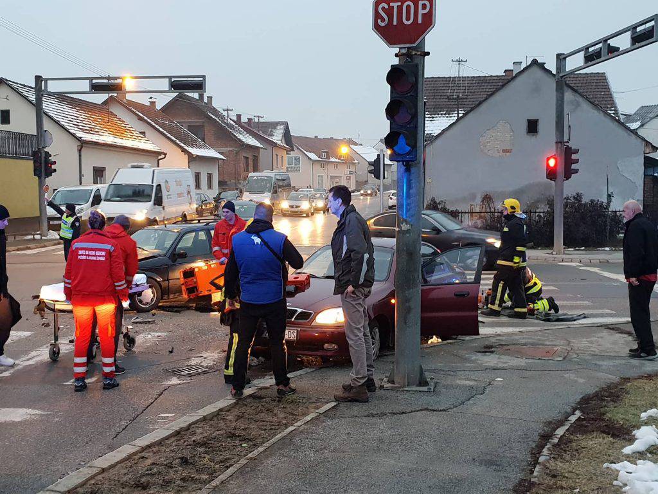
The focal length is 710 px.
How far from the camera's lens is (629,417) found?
19.7ft

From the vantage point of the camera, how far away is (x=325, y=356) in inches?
310

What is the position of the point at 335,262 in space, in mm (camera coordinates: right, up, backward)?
(62, -140, -6559)

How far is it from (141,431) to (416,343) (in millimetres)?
2687

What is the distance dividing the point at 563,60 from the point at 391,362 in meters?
15.4

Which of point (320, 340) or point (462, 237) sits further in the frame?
point (462, 237)

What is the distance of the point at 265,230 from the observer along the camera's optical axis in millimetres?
6656

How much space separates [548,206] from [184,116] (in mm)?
48178

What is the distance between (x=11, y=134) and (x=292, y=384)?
2724cm

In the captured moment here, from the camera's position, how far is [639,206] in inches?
336

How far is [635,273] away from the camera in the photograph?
27.2 feet

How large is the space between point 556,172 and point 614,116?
1369 cm

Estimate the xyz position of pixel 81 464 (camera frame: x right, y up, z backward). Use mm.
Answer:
(-1806, -1586, -5168)

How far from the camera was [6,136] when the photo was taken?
29.8 meters

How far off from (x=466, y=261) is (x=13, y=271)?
12924mm

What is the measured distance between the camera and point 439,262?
939 centimetres

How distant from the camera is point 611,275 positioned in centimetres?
1786

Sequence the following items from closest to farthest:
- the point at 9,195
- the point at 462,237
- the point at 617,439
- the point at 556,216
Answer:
the point at 617,439 < the point at 462,237 < the point at 556,216 < the point at 9,195

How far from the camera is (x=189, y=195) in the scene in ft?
98.8

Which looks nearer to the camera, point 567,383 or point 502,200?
point 567,383

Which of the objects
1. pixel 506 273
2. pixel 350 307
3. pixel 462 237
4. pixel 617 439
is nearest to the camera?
pixel 617 439

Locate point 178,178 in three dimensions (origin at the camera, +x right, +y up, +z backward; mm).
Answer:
(-6234, 2831, -29328)

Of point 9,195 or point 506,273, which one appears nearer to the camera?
point 506,273
